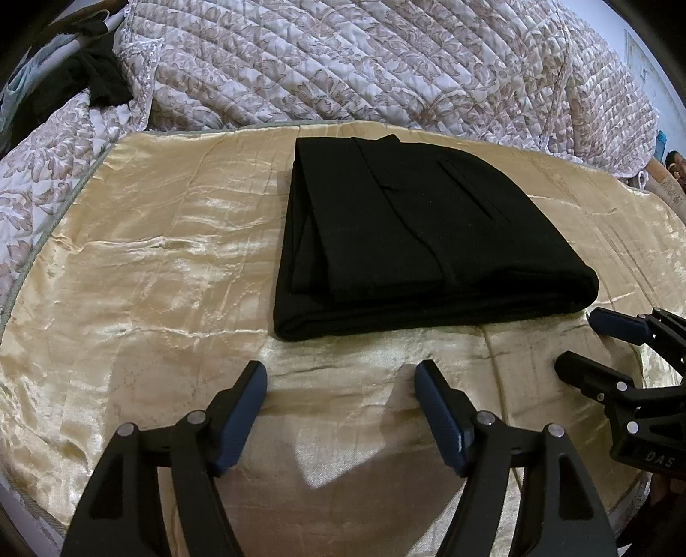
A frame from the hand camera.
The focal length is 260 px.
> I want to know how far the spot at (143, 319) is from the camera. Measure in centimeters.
about 13.0cm
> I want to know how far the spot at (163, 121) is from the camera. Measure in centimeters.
about 28.8cm
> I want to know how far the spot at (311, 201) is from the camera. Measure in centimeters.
about 15.5cm
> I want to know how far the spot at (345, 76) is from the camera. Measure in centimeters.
about 29.3cm
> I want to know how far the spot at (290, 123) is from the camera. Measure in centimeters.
about 32.0cm
